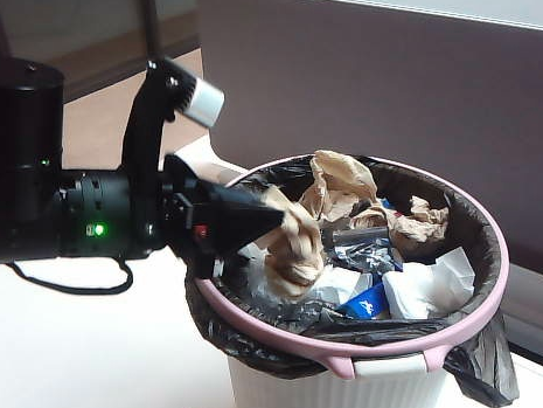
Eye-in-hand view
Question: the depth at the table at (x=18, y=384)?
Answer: About 62.6 cm.

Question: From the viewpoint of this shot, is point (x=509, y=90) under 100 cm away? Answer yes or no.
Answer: Yes.

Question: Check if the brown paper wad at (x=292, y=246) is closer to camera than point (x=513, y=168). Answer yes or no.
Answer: Yes.

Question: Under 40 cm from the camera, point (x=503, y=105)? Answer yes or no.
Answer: No.

